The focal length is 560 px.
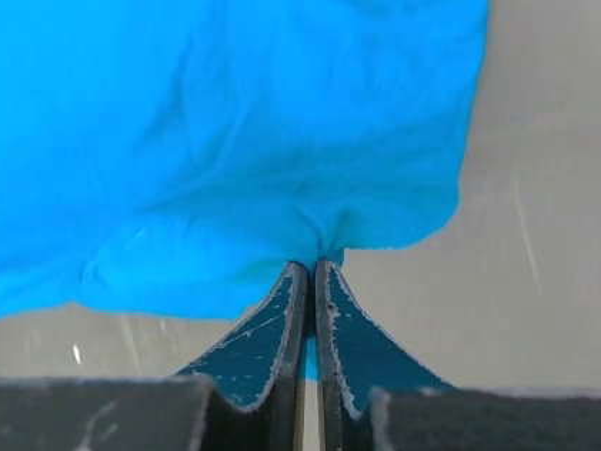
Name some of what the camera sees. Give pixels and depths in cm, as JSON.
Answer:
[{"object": "teal hem", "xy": [229, 64], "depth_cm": 32.8}]

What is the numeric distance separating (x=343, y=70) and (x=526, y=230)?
0.452 ft

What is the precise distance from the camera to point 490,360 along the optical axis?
320mm

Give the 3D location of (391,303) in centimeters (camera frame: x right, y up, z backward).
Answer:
(5.4, -4.5, -32.9)

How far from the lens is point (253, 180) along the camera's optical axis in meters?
0.338

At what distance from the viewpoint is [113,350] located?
362 mm

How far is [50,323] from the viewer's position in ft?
1.212

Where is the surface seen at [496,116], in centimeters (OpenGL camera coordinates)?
(11.2, 6.2, -31.1)

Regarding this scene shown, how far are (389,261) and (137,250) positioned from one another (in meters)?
0.153

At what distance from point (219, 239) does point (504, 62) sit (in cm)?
19.4

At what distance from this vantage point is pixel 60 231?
0.360 meters

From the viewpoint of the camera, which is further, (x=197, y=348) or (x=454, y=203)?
(x=197, y=348)

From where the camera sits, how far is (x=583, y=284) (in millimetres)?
308

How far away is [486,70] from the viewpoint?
0.311m

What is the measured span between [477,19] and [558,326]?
0.179 metres

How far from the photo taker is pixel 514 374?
0.318 meters

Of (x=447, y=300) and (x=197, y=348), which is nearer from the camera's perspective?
(x=447, y=300)

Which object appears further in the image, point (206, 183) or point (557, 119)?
point (206, 183)
